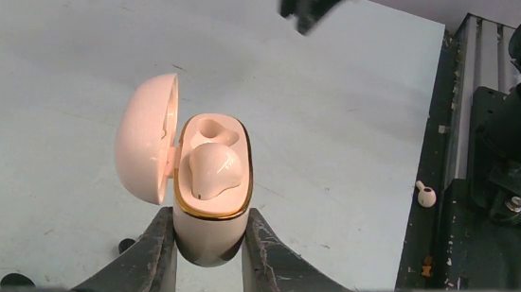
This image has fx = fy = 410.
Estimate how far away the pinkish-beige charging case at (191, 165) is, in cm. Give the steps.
Physical size ≈ 4.9 cm
Edges: (133, 96), (245, 228)
Size in pixels = sqrt((245 - 133)^2 + (228 - 96)^2) = 173 px
Depth = focal length * physical size / size in pixels = 410 * 4.9 / 173 = 11.6 cm
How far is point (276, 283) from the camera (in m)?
0.082
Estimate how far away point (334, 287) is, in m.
0.080
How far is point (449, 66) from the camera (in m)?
0.541
